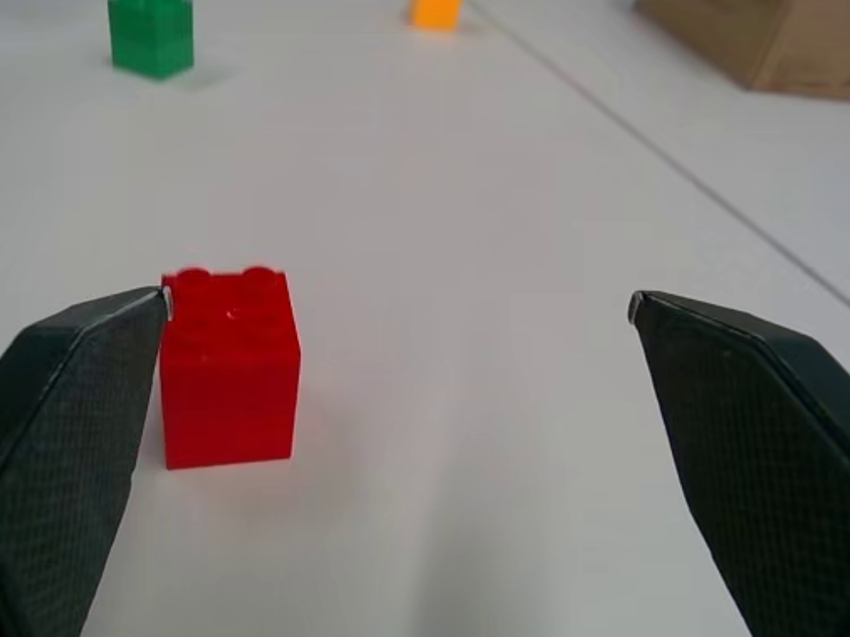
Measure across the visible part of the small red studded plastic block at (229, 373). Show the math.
Actual size ~ 4.6 cm
Edges: (227, 275), (232, 463)
Apparent size = sqrt((232 - 227)**2 + (463 - 275)**2) = 188 px
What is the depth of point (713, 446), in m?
0.079
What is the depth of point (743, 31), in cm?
46.3
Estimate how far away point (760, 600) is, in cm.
6.9
